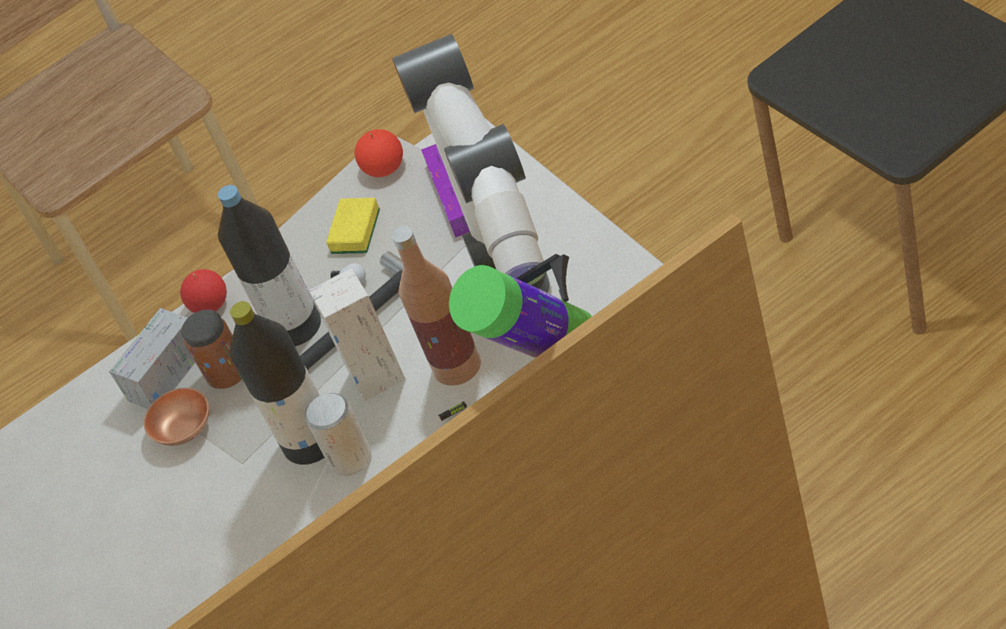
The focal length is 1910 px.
[request] Is the can near 338,434 more distant from the camera than 6 feet?
(A) Yes (B) No
[reply] (A) Yes
[request] The surface at 364,218 from the can near 338,434, distance?
(A) 0.4 feet (B) 0.8 feet (C) 1.6 feet
[reply] (C) 1.6 feet
[request] distance camera the surface at 819,220
(A) 13.2 feet (B) 6.2 feet
[reply] (A) 13.2 feet
[request] Is distance camera to the bottle near 512,311 smaller than 10 feet?
(A) No (B) Yes
[reply] (B) Yes
